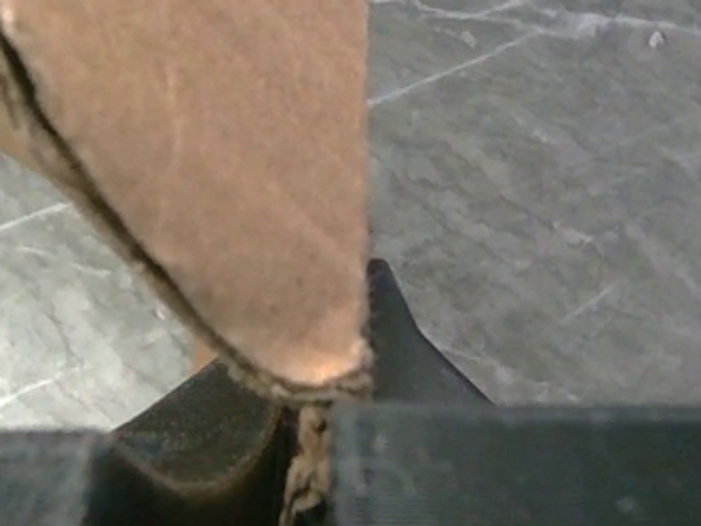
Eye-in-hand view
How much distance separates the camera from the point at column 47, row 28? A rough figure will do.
7 centimetres.
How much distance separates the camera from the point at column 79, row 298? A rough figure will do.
41 centimetres.
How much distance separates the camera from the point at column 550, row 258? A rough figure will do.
39 centimetres.
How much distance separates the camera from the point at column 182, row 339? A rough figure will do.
39 centimetres.
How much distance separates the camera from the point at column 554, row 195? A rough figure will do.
39 centimetres.
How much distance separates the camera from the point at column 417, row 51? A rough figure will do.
42 centimetres.
